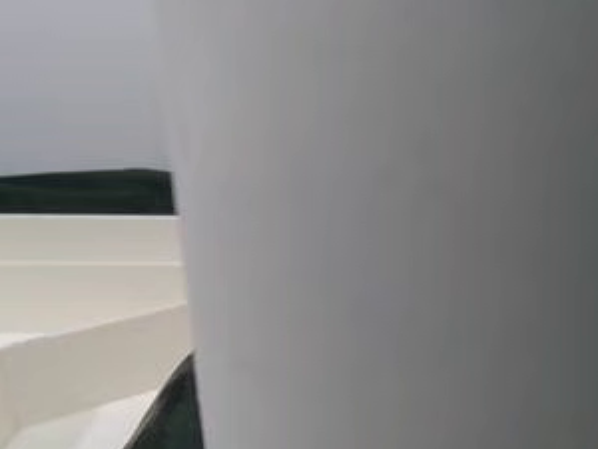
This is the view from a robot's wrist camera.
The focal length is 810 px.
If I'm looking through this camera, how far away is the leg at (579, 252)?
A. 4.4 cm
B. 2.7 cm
A
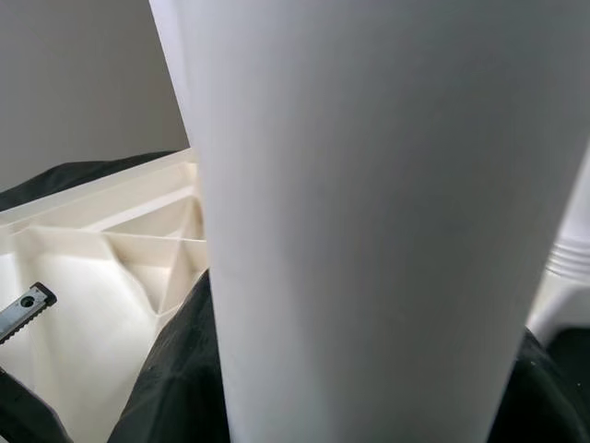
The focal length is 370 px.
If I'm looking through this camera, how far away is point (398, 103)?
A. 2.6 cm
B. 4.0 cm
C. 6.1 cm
B
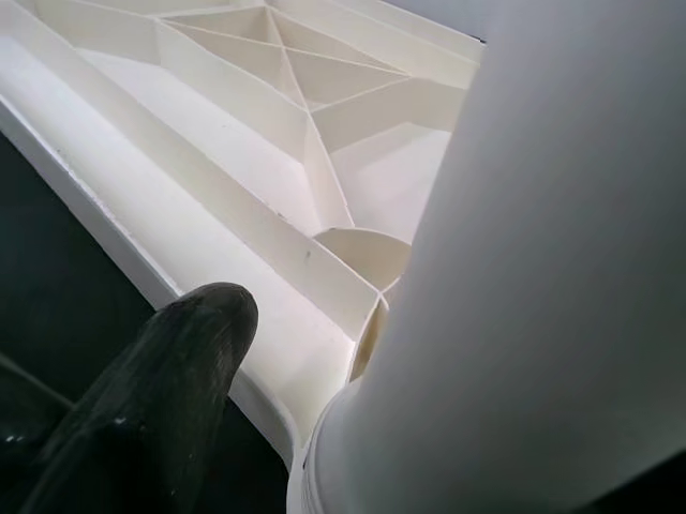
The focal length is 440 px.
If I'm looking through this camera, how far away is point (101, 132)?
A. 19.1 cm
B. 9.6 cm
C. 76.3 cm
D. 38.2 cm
A
